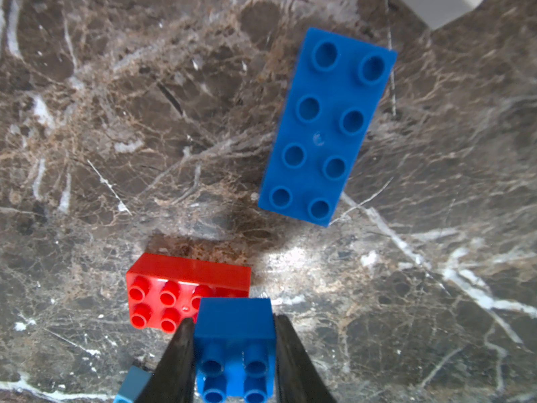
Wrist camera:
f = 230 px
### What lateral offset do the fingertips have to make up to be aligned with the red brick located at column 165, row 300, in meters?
0.037 to the left

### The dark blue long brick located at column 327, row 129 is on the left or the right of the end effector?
right

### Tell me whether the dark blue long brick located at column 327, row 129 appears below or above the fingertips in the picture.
above

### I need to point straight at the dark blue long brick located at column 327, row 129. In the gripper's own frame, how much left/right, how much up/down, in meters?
0.034 to the right and 0.072 up

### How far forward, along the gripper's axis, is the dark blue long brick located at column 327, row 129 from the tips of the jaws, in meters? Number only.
0.025

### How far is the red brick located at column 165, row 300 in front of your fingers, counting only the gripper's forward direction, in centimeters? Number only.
1.9

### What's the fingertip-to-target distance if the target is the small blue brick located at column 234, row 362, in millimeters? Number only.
12

